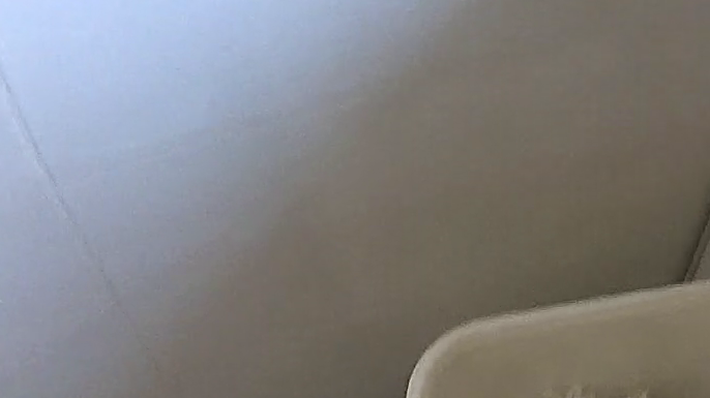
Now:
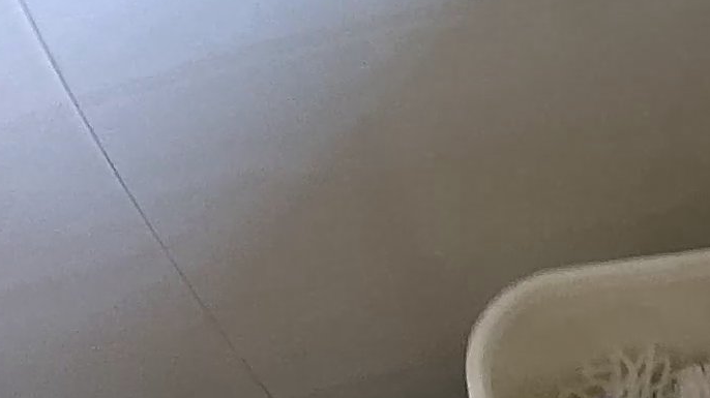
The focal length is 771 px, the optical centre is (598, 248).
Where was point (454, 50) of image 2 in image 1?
[385, 126]
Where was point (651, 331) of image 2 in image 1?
[571, 372]
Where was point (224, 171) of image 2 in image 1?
[182, 239]
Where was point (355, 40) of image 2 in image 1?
[299, 120]
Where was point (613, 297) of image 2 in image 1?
[534, 341]
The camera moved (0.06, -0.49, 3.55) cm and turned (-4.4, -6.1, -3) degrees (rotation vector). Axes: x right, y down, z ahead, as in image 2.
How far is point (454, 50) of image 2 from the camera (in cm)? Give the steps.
Same point in image 1: (385, 126)
Lens distortion: too large to triangulate
Depth ≈ 25.9 cm
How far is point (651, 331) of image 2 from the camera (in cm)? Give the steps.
Same point in image 1: (571, 372)
Lens distortion: small
Without the rotation = (571, 372) rotated by (4.4, 6.1, 3) degrees = (648, 313)
Parallax in y = 313 - 331 = -18 px
Pixels from centre = 313 - 248 = 65 px
Depth = (focal length × move down - pixels from centre × move ahead) / parallax = (771 × (-0.49) - 65 × 3.55) / (-18) = (-377.79 - 230.75) / (-18) = -608.54 / (-18) = 33.8 cm
